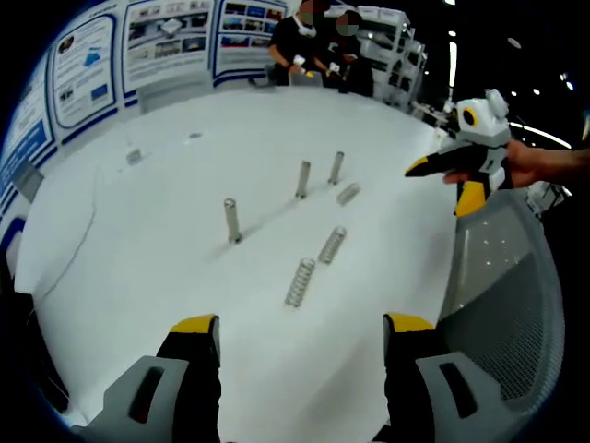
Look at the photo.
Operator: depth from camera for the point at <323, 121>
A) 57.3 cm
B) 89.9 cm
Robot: A)
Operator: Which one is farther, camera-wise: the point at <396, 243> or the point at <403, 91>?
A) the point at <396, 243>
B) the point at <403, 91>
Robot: B)
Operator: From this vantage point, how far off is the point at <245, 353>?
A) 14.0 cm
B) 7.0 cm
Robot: A)
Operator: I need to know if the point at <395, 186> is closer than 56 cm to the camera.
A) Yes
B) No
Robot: A)
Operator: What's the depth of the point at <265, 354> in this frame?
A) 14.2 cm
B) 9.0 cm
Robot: A)
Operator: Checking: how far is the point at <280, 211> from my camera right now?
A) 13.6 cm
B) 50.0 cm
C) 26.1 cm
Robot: C)
